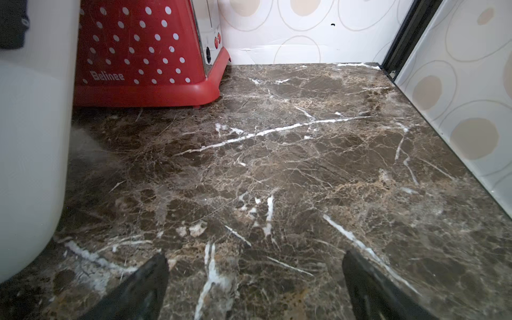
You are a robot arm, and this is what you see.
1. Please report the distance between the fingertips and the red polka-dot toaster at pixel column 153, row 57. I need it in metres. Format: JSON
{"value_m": 0.249}
